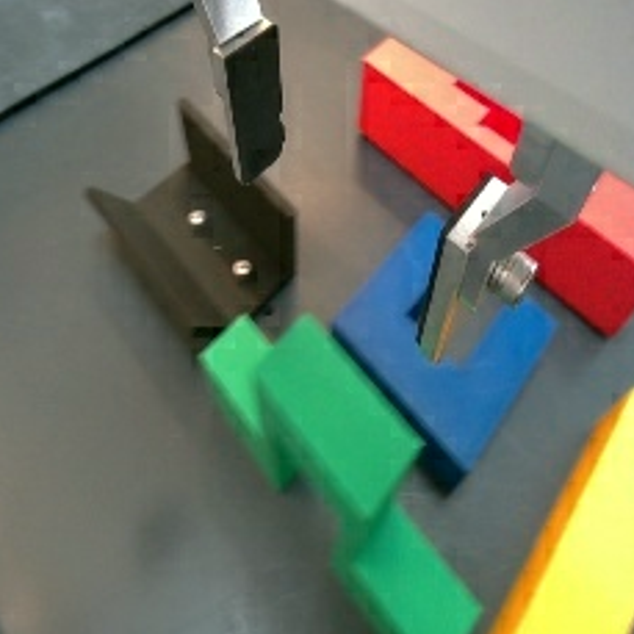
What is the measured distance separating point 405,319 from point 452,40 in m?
0.198

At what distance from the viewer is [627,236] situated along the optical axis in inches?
10.34

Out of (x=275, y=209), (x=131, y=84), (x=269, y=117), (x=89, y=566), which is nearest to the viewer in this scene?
(x=269, y=117)

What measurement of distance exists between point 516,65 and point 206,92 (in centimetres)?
37.9

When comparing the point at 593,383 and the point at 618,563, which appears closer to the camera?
the point at 618,563

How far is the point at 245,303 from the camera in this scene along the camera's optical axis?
29.2 centimetres

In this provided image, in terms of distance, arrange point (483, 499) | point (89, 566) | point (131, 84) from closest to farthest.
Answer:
point (89, 566) < point (483, 499) < point (131, 84)

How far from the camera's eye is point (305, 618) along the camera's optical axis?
0.717 ft

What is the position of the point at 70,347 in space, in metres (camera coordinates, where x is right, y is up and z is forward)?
(-0.161, -0.015, 0.280)

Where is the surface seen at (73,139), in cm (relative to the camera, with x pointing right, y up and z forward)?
(-20.6, 11.3, 36.4)

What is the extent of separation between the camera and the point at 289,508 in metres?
0.242

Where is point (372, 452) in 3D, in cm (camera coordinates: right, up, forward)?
(2.0, -3.6, 15.4)

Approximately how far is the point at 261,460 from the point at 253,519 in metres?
0.026

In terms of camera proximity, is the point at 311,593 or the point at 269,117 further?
the point at 311,593

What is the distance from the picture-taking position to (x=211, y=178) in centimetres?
32.5

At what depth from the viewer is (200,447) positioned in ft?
0.837

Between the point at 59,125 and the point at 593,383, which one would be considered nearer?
the point at 593,383

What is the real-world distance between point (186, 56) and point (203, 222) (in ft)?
0.577

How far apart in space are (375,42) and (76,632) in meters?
0.435

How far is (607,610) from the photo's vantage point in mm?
190

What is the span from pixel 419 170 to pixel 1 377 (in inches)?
12.35

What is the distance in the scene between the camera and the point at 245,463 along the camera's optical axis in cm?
25.1

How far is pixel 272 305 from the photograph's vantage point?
0.299 meters
